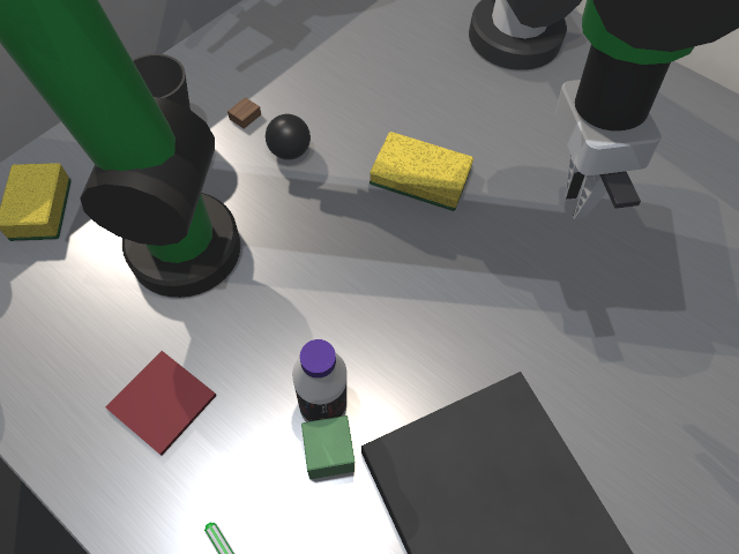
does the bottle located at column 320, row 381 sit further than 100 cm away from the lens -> no
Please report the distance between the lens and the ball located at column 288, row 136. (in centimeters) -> 73.6
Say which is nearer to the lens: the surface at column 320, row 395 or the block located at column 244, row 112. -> surface at column 320, row 395
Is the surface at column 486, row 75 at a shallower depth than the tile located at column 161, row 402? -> no
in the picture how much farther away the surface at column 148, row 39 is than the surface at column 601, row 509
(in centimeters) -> 48.3
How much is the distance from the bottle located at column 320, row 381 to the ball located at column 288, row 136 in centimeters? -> 34.5
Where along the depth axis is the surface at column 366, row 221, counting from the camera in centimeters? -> 74.0
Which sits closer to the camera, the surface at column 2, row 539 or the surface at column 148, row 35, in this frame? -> surface at column 148, row 35
